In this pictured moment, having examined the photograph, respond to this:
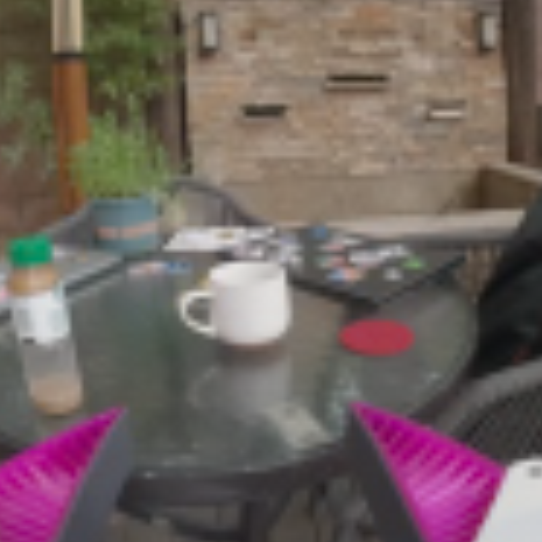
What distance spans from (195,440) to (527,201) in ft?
10.940

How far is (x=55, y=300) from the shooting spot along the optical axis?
420 mm

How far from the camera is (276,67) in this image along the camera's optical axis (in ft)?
11.976

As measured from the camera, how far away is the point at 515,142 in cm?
387.2

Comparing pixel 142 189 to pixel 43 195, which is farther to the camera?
pixel 43 195

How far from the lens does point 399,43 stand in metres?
3.638

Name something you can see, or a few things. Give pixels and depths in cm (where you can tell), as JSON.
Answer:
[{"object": "white mug", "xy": [241, 300], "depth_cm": 55.1}, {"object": "brick wall", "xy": [311, 61], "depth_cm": 365.2}, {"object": "round glass patio table", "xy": [195, 393]}, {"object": "red bowl", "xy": [381, 329], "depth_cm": 60.3}, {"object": "small bottle", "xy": [43, 329], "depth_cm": 41.7}]

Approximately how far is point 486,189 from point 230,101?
2180 millimetres

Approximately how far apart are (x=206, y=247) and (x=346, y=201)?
3.131 meters

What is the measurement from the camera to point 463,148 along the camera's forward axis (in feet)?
12.833

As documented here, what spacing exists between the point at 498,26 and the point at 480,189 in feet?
4.578

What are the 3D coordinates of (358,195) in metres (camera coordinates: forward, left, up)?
(3.984, -0.700, 0.590)

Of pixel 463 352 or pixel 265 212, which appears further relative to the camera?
pixel 265 212

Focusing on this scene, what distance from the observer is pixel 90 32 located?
113.36 inches

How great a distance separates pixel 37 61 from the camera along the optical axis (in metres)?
3.049

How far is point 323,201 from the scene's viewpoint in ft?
13.077

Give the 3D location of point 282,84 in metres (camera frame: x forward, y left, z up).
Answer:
(3.697, -0.103, 1.408)
